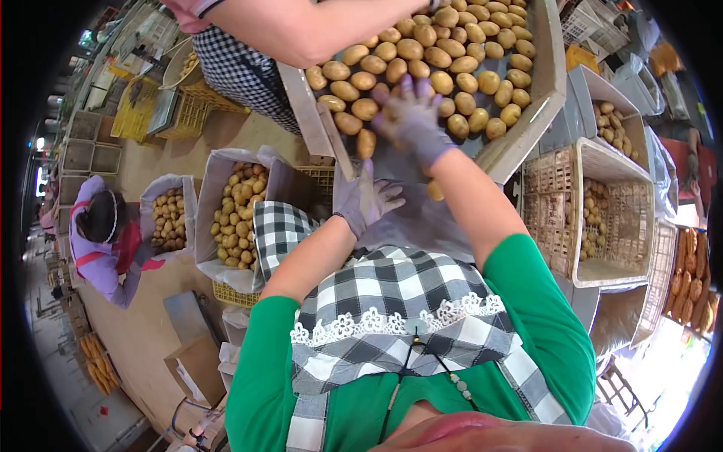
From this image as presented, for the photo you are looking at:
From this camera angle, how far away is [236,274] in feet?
2.267

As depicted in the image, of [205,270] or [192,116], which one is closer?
[205,270]

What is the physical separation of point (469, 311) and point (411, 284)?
8.1 centimetres

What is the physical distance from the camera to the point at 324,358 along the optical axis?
0.578ft

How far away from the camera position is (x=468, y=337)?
18.2 centimetres

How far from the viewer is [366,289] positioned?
0.817 feet

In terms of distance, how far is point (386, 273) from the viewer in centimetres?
28.2

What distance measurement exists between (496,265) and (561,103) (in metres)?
0.382

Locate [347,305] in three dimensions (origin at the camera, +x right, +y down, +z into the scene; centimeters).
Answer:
(-2.6, 7.2, 23.1)

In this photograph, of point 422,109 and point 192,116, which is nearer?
point 422,109

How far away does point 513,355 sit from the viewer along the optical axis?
0.499 ft

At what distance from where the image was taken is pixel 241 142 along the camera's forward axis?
1305mm

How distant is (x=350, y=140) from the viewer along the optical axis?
46.7 centimetres

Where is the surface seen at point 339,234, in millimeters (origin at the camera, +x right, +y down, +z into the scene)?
(-54, -2, 375)

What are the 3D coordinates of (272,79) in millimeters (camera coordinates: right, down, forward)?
(-204, -320, 361)

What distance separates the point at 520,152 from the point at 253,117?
1596 millimetres

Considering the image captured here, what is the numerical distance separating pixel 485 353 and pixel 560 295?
11.5 centimetres

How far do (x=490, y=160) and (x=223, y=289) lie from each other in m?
1.341

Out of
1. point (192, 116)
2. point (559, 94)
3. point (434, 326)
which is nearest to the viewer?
point (434, 326)

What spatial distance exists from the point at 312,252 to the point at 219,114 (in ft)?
5.580

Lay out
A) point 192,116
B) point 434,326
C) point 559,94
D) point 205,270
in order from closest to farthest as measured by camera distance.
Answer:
1. point 434,326
2. point 559,94
3. point 205,270
4. point 192,116

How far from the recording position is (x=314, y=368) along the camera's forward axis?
6.70 inches

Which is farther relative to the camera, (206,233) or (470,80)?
(206,233)
